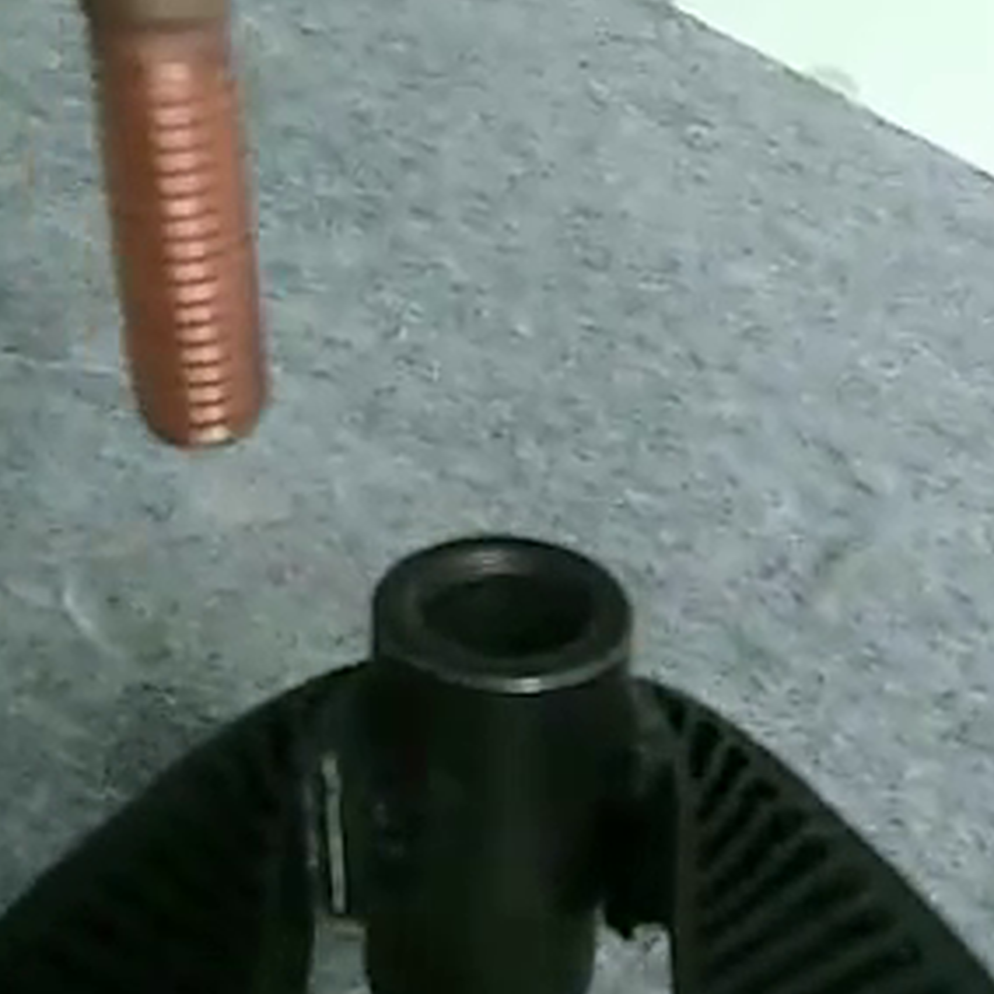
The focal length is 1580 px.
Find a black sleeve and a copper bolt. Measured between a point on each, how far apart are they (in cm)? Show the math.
Black sleeve: at (488, 778), depth ≈ 11.0 cm
Copper bolt: at (162, 96), depth ≈ 9.8 cm
Difference across the image ≈ 4.9 cm
Depth difference = 11.0 - 9.8 = 1.2 cm
Straight-line distance = √(difference across the image² + depth difference²) = √(4.9² + 1.2²) = 5.0 cm
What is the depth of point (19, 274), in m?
0.297
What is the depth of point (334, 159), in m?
0.357
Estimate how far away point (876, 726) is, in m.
0.268
